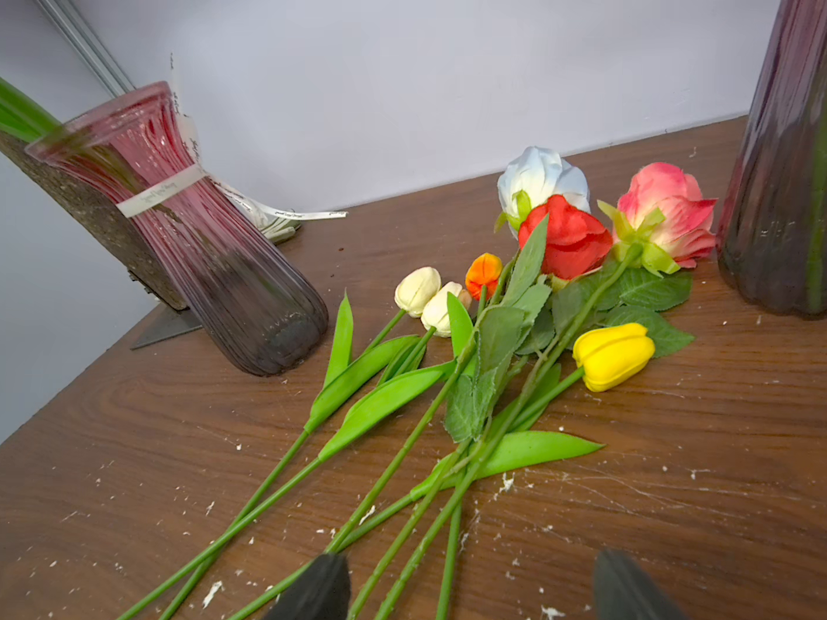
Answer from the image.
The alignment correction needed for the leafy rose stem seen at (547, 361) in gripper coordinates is 5.9 cm to the right and 2.9 cm down.
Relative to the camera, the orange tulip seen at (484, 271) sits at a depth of 32.7 cm.
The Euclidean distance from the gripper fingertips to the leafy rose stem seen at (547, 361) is 17.2 cm.
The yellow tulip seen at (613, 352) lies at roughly 22.7 cm from the camera.
